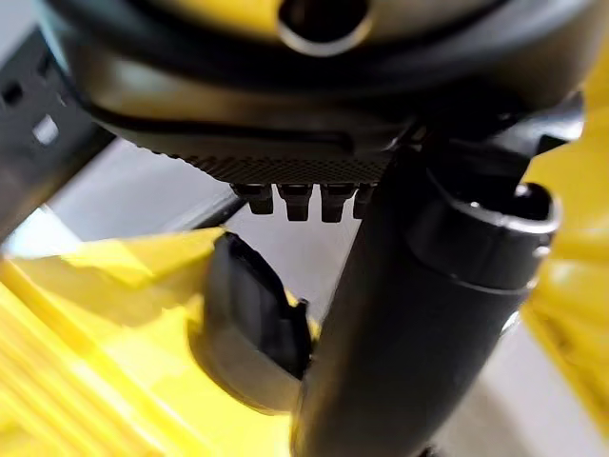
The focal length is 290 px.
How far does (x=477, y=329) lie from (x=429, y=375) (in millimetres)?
16

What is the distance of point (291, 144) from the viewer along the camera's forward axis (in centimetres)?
6.0

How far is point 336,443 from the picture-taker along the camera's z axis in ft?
0.266

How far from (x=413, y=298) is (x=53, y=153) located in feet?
0.571

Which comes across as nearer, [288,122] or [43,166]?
[288,122]

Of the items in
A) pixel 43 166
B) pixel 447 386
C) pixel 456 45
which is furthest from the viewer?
pixel 43 166

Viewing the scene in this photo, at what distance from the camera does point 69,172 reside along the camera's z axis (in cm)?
14.2

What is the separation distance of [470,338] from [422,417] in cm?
2.6

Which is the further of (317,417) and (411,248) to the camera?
(317,417)

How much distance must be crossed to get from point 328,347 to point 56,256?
0.175 meters

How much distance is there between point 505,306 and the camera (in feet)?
0.195

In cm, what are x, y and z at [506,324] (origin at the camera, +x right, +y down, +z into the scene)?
(4.1, 1.8, 6.4)

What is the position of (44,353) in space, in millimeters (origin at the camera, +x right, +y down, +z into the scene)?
(-134, 54, 140)

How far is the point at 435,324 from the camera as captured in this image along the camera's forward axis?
0.204 feet

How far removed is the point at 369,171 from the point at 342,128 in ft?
0.083

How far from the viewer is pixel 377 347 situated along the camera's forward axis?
68 millimetres

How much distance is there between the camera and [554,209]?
57 mm

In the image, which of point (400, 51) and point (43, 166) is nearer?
point (400, 51)

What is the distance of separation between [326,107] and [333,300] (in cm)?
4.8

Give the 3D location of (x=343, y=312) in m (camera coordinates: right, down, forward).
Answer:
(0.006, 0.018, 0.072)

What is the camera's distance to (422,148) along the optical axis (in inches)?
2.31

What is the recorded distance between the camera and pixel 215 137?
0.060 m

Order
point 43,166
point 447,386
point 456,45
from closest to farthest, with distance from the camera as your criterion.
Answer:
point 456,45, point 447,386, point 43,166
